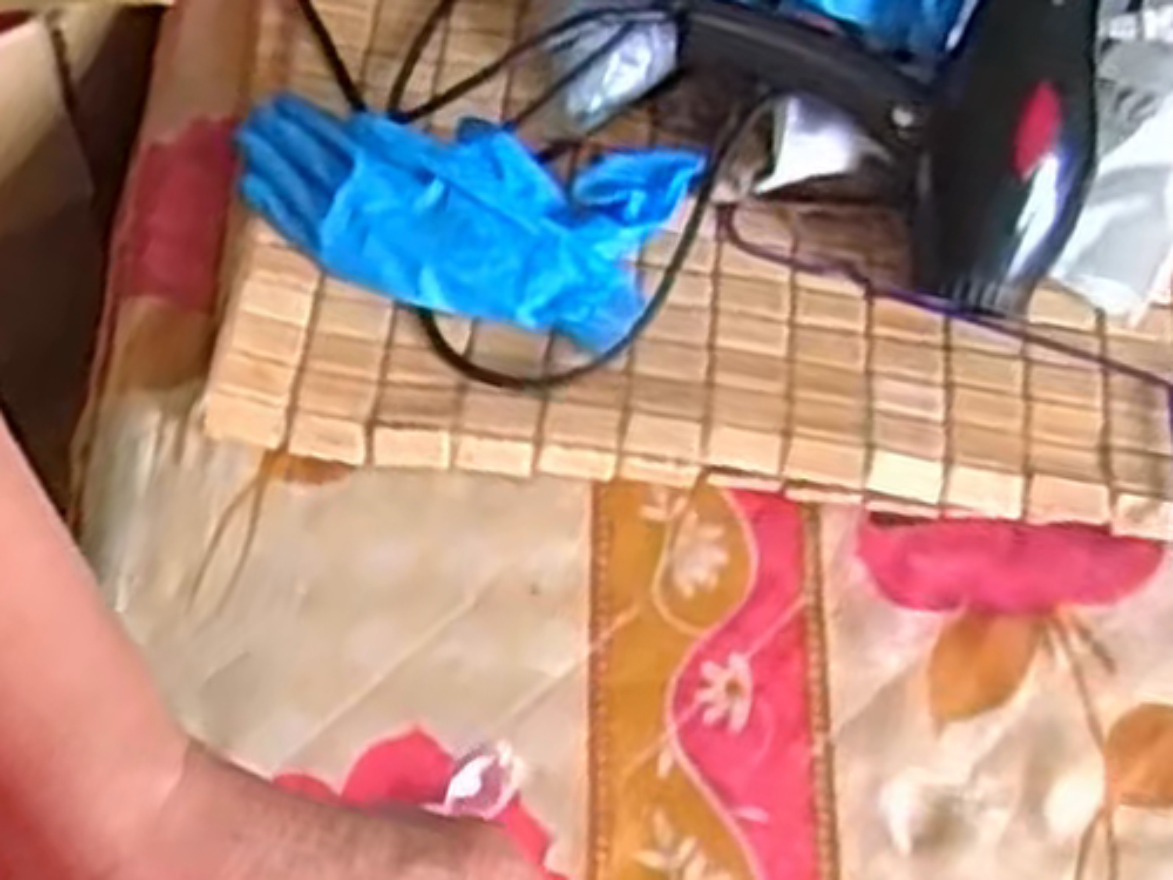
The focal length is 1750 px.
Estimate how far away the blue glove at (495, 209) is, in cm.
86.6
